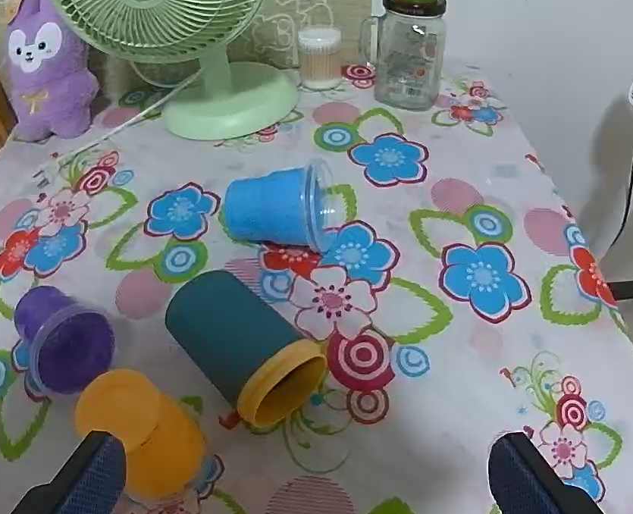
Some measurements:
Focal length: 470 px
(1) the depth at the spot at (252, 488)?
(A) 0.564 m (B) 0.807 m (C) 0.275 m (D) 0.394 m
Solution: (C)
(2) From the camera, how far is the spot at (479, 192)?
(A) 0.453 m (B) 0.288 m
Solution: (A)
(3) Is it the spot at (623, 248) or the spot at (531, 37) that's closer to the camera?
(A) the spot at (531, 37) (B) the spot at (623, 248)
Solution: (A)
(4) Depth of the spot at (363, 312) from the viewer?
(A) 0.685 m (B) 0.102 m (C) 0.363 m (D) 0.192 m
Solution: (C)
(5) I need to know: is the spot at (321, 381) over 0.15 m from the camera?
(A) Yes (B) No
Solution: (A)
(6) Checking: how far is the spot at (628, 285) from my camera right now?
(A) 2.302 m (B) 4.499 m (C) 1.178 m
Solution: (C)
